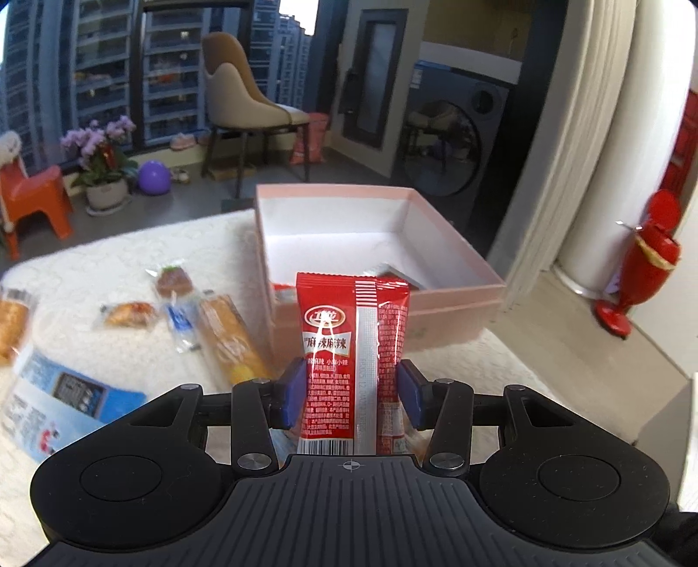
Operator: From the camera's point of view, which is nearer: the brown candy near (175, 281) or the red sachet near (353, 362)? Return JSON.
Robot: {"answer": "red sachet"}
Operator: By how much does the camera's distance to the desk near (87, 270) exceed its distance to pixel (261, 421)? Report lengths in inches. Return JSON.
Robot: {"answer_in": 8.0}
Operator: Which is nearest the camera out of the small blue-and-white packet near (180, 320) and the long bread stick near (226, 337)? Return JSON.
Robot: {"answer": "long bread stick"}
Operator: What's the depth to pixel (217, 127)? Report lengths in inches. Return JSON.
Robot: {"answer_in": 56.5}
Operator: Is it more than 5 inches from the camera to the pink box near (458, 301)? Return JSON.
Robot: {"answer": true}
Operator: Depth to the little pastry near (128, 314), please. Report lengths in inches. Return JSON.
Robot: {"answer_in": 9.1}
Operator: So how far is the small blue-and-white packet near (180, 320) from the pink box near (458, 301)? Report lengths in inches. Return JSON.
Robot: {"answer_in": 9.1}
